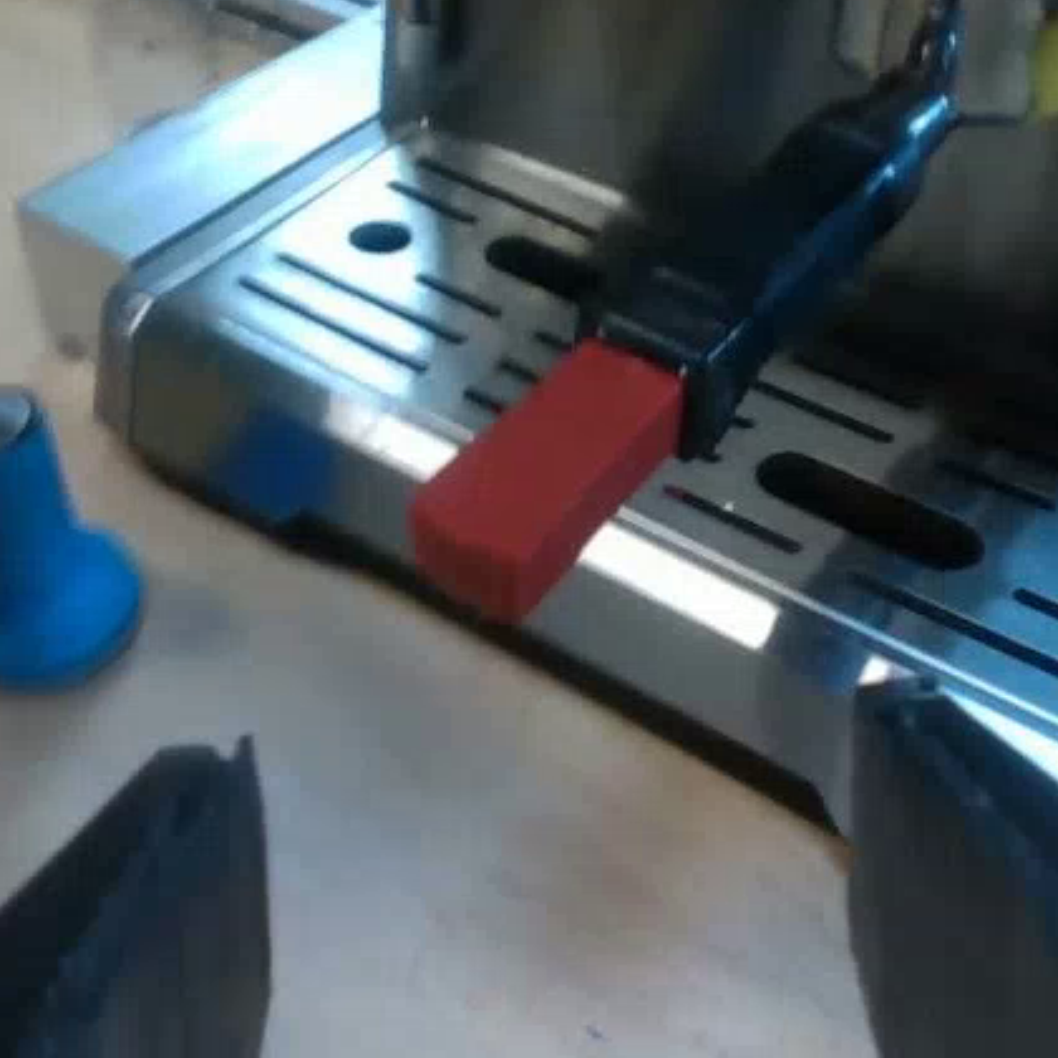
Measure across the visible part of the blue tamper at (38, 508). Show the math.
Physical size: about 7.3 cm
Edges: (37, 401), (41, 685)
Size in pixels = sqrt((41 - 37)^2 + (685 - 401)^2) = 284 px
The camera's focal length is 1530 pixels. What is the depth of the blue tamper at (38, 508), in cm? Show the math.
Depth = focal length * physical size / size in pixels = 1530 * 7.3 / 284 = 39.3 cm
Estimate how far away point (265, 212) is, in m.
0.463
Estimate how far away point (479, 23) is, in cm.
45.6
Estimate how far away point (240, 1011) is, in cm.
11.5
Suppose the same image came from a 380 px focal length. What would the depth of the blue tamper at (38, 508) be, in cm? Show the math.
Depth = focal length * physical size / size in pixels = 380 * 7.3 / 284 = 9.8 cm
